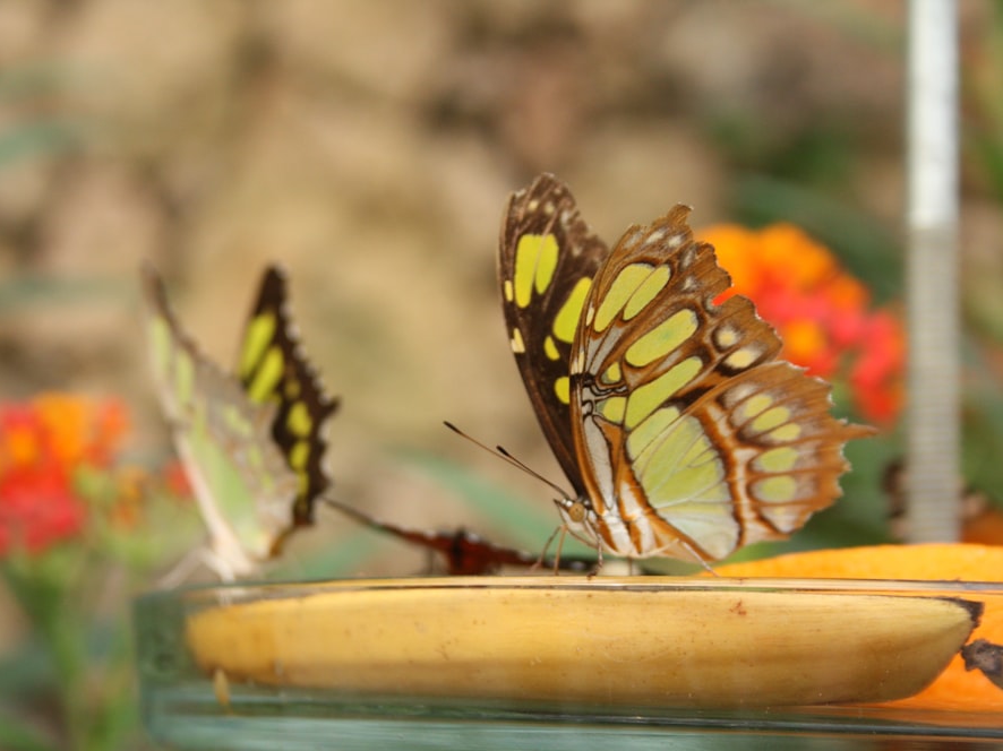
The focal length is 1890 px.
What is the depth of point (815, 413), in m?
0.297
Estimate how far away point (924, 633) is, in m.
0.218
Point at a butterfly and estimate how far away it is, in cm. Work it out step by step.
Pixel: (661, 388)
Edges: (512, 198), (780, 537)
Size in pixels = √((780 − 512)² + (537 − 198)²) = 432 px
Real size ≈ 6.9 cm
Distance = focal length × real size / size in pixels = 1890 × 6.9 / 432 = 30.2 cm
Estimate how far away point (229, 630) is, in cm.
24.9
